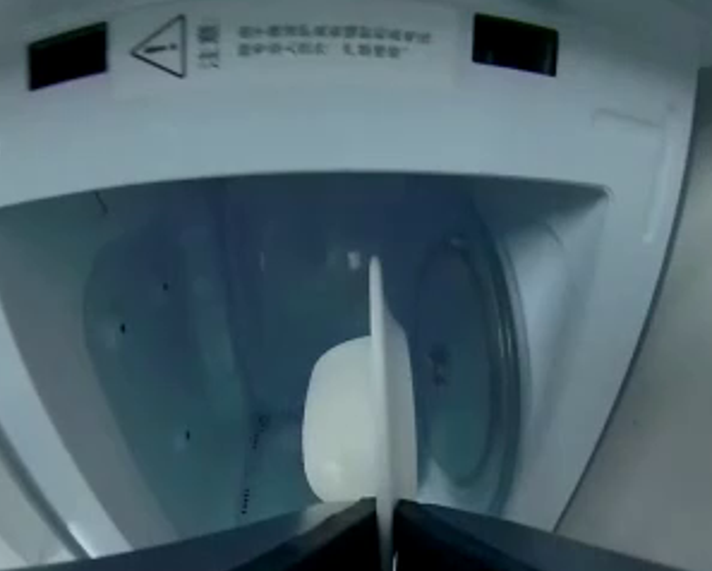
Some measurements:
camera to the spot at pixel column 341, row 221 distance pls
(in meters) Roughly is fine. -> Looks like 0.34 meters.
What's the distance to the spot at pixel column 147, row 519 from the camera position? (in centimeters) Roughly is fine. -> I'd say 14 centimeters.
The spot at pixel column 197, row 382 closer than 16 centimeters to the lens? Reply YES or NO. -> NO
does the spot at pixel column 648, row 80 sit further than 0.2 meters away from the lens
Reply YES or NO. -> NO
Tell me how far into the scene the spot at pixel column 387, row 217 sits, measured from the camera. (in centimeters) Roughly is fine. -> It's roughly 33 centimeters from the lens.
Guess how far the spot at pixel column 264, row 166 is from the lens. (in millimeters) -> About 80 millimeters from the camera.
